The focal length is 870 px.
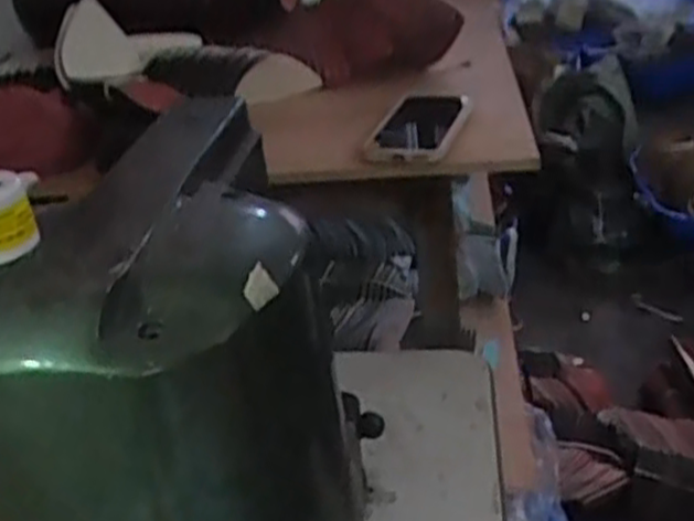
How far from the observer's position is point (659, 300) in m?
1.93

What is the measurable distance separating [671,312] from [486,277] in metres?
0.72

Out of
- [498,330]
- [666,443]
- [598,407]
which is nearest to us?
[498,330]

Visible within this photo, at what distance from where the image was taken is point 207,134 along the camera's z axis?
535 millimetres

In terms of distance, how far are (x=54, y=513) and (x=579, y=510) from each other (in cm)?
129.0

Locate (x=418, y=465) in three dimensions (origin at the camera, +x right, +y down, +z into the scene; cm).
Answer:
(6.0, 17.2, 73.2)

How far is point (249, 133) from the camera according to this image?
1.937 ft

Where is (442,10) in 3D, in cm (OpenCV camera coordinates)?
(10.3, -26.8, 93.4)

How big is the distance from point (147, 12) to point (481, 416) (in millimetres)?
578

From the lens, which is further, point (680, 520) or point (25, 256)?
point (680, 520)

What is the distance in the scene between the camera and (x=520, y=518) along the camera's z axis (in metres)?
1.37

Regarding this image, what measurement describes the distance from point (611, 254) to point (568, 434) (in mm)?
658

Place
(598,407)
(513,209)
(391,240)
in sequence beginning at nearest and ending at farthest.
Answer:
(391,240)
(598,407)
(513,209)

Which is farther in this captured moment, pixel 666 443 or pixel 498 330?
pixel 666 443

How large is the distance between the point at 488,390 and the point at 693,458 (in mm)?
837

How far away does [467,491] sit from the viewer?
28.03 inches

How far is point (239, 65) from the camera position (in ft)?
2.94

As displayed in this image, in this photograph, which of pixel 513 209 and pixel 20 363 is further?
pixel 513 209

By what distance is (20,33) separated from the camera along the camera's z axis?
1.01 m

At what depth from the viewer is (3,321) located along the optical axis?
1.189ft

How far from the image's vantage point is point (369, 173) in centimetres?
81.2

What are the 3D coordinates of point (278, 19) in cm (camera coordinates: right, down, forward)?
(-8.0, -28.3, 102.6)

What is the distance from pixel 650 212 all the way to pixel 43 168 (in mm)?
1573
